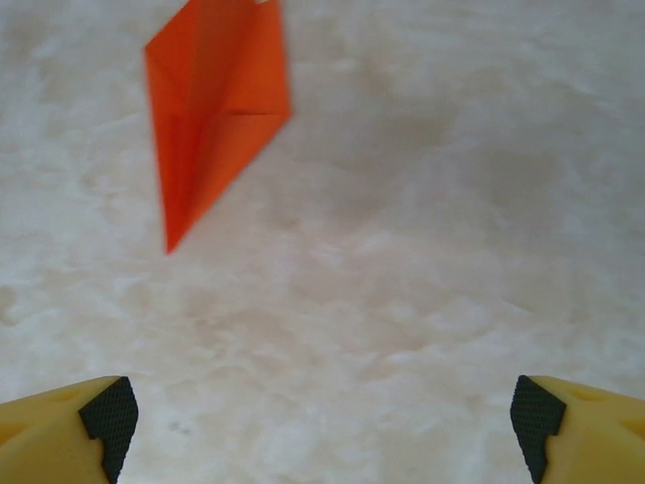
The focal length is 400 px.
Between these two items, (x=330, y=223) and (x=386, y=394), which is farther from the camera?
(x=330, y=223)

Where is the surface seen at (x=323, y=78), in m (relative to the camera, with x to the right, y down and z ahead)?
(0.000, -0.128, 0.301)

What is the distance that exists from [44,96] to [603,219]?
42.6cm

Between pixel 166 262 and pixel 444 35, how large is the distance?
27.0 centimetres

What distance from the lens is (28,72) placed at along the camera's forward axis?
0.311m

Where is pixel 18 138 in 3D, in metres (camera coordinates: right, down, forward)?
(-0.233, -0.083, 0.300)

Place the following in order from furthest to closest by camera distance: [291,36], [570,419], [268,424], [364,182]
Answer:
[291,36]
[364,182]
[268,424]
[570,419]

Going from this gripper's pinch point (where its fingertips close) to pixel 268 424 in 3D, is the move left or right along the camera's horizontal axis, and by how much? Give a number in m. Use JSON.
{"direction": "left", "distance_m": 0.036}

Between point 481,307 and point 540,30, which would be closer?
point 481,307

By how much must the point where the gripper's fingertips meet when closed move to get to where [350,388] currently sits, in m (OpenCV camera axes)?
(0.017, 0.057, 0.164)

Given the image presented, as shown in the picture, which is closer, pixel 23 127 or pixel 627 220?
pixel 627 220

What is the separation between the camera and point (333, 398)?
256mm

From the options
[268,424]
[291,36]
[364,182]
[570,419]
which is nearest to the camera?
[570,419]

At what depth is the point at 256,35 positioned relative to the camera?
306mm

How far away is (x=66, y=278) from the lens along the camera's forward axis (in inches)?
10.94

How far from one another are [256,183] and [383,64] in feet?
0.439

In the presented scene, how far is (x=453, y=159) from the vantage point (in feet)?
0.935

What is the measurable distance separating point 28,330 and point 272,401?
17.7 cm

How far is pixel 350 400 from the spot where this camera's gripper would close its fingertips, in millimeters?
176

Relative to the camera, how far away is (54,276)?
10.96 inches

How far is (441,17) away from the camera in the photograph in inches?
12.12

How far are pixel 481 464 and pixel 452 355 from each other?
0.068m

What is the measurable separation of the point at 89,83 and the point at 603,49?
39.7 cm

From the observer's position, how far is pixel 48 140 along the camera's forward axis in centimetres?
29.9

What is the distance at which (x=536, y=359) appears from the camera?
0.843 feet

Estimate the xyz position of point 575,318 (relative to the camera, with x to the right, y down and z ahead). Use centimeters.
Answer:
(16.8, 4.8, 26.1)

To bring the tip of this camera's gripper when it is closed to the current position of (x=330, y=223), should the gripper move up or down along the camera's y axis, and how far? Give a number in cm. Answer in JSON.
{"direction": "up", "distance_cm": 5.1}
